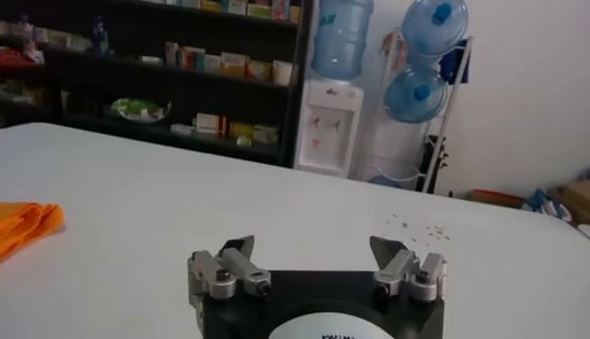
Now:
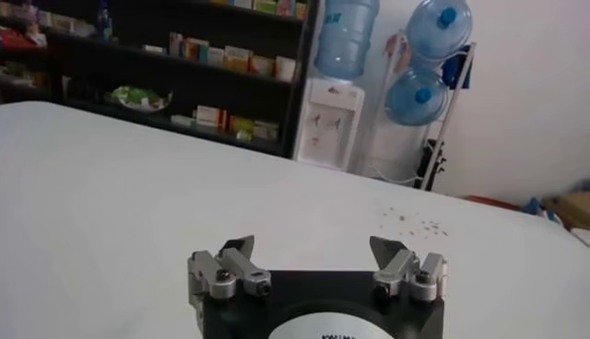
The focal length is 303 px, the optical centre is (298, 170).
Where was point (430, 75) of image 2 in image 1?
[427, 72]
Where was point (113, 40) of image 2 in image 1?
[110, 53]
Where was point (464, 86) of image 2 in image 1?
[463, 80]
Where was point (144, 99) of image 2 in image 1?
[143, 110]
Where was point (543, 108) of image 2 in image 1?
[544, 98]
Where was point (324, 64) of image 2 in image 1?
[321, 66]
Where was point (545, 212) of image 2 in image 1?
[551, 202]
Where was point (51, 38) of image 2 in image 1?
[48, 54]
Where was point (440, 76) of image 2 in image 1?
[438, 72]
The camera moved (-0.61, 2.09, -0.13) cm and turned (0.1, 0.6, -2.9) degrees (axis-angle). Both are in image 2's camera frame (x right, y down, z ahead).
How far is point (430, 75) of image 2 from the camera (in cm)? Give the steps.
Match in image 1: (427, 72)
Lens distortion: small
Without the rotation = (427, 72) rotated by (-0.1, -0.6, 2.9) degrees = (428, 80)
Shift in y = 80 - 75 = 5 px, too small to triangulate
Depth ~ 146.5 cm
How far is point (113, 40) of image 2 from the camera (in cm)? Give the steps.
Match in image 1: (110, 53)
Lens distortion: small
Without the rotation = (110, 53) rotated by (-0.1, -0.6, 2.9) degrees = (112, 43)
Shift in y = 43 - 40 = 3 px, too small to triangulate
Depth ~ 188.4 cm
